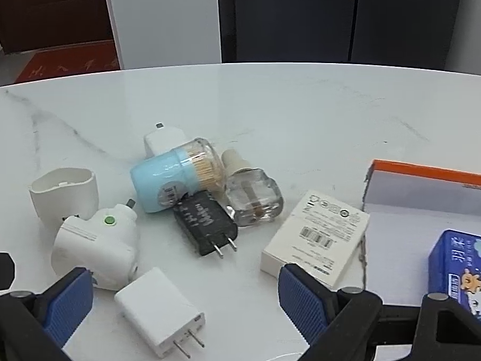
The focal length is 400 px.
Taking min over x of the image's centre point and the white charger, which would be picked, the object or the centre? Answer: the object
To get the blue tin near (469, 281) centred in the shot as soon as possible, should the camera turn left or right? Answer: right
